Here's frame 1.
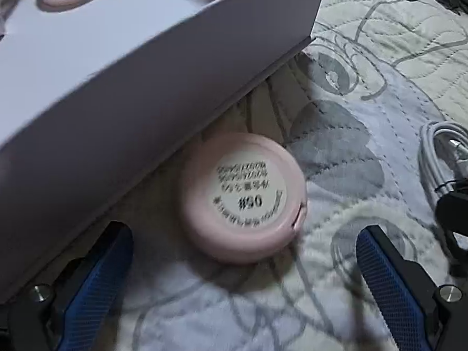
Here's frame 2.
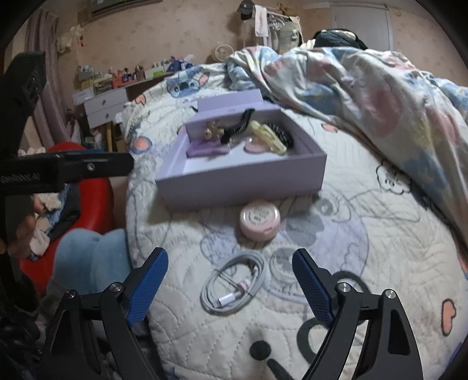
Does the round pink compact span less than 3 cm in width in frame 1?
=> No.
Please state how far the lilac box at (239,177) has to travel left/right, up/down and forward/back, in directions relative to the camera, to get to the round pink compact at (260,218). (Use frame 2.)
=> 2.4 cm to the right, 4.8 cm down and 0.8 cm back.
